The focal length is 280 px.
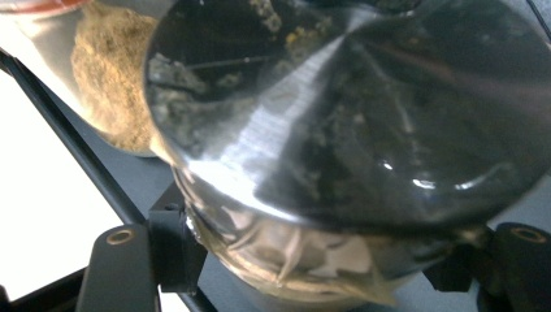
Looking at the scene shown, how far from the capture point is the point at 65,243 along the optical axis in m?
0.179

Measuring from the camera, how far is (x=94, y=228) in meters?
0.182

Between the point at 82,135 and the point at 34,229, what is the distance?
67 mm

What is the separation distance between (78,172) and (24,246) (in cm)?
5.4

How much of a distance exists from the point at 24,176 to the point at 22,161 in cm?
1.1

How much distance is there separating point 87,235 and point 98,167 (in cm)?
4.6

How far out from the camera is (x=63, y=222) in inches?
7.24

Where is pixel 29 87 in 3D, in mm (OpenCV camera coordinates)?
(-188, -52, 214)

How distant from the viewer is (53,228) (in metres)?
0.183

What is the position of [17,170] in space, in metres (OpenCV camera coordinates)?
(-0.179, 0.011, 0.195)

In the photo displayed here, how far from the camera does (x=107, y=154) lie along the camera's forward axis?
0.642 feet

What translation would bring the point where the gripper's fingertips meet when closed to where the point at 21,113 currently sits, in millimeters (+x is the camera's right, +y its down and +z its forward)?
(-198, -38, 96)

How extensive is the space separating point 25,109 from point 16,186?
59 mm

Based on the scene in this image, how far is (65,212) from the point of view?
0.611 ft

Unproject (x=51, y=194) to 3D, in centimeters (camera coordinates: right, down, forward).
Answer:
(-15.2, 2.6, 19.0)

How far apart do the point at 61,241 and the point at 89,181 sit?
1.59 inches

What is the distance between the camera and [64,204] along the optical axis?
18.8 centimetres

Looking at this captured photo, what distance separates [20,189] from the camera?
0.626 ft

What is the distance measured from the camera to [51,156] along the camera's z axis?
199mm

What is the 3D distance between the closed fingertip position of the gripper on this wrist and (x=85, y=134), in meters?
0.170
